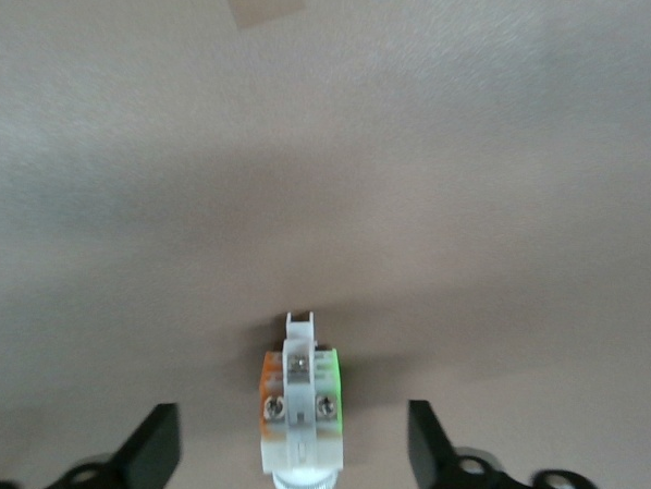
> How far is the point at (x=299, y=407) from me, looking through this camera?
147 mm
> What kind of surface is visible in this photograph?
The surface is plain, smooth and greyish-beige.
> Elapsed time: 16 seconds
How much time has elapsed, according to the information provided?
The elapsed time is 16 seconds.
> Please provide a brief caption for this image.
Small white component between black gripper fingers
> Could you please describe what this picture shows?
The picture shows a small white component with orange and green sides and visible screws, positioned between two black gripper fingers against a plain greyish-beige surface.
